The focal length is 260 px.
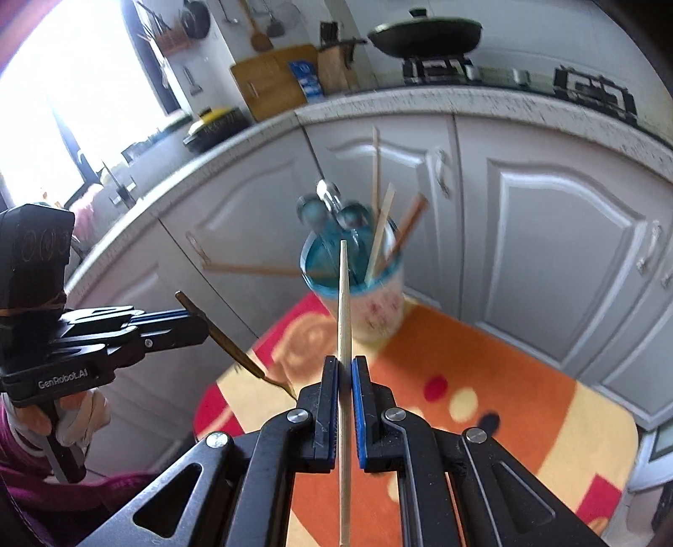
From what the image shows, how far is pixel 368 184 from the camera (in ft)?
2.127

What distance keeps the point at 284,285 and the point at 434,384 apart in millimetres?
641

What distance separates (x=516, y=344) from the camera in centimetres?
62.4

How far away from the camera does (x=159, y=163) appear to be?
783 mm

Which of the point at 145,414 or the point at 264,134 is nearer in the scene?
the point at 264,134

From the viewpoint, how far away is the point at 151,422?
0.630m

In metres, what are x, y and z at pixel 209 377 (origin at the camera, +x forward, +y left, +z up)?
(0.754, 0.426, -0.259)

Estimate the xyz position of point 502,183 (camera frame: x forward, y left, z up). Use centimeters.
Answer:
(37.2, -30.1, 21.2)

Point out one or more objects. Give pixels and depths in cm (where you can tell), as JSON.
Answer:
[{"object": "chopstick", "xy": [344, 303]}, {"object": "cloth", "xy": [484, 379], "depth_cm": 26.6}, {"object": "fork", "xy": [229, 345]}, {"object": "cup", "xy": [374, 307], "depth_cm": 28.7}]

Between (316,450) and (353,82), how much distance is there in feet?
3.670

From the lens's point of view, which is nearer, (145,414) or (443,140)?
(443,140)

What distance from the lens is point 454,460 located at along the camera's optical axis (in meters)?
0.061

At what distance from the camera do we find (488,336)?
0.299 meters

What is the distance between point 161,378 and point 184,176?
57.2 cm

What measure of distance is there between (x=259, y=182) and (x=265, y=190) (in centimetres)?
3.1

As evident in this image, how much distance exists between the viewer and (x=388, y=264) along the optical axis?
10.32 inches

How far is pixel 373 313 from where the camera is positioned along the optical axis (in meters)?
0.295
